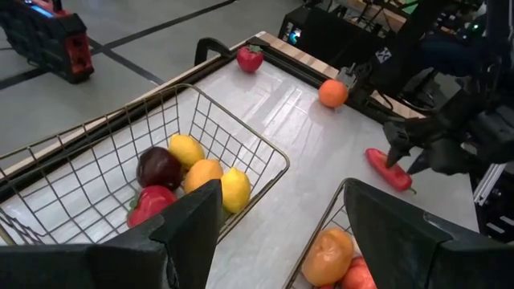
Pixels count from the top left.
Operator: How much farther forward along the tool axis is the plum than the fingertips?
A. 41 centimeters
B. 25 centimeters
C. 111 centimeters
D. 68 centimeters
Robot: B
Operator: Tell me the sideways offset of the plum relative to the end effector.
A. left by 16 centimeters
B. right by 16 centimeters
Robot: A
